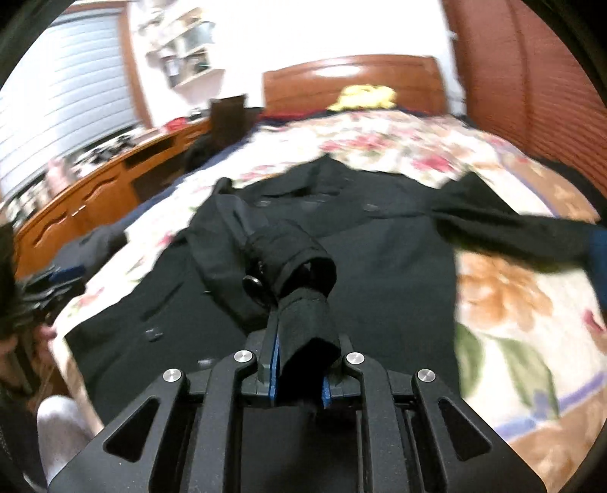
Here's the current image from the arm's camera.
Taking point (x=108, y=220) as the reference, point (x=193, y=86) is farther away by 79.0cm.
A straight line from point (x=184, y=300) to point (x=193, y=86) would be 247.8cm long.
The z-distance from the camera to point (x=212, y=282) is 24.7cm.
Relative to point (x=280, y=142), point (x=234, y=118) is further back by 28.9cm.
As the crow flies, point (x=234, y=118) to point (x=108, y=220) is 104.8cm.
